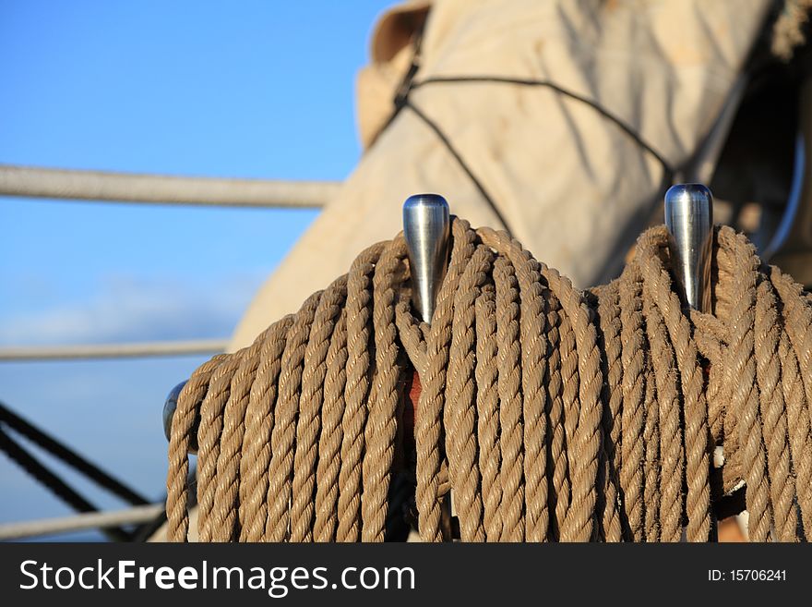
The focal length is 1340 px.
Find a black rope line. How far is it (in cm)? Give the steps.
Location: (558, 91)
Endpoints: (412, 83), (673, 168)
Span in pixels = sqrt((673 - 412)**2 + (168 - 83)**2) = 274 px
Physical span ~ 32.4 cm
Distance from the camera = focal length * physical span / span in pixels = 1340 * 32.4 / 274 = 158.5 cm
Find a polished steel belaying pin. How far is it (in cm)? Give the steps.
Location: (426, 248)
Endpoints: (426, 194), (426, 321)
Span in pixels = 321 - 194 = 127 px
Physical span ~ 8.7 cm
Distance from the camera = focal length * physical span / span in pixels = 1340 * 8.7 / 127 = 91.8 cm
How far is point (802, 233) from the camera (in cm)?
193.2
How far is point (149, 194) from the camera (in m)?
1.782
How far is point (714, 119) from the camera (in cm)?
168.0
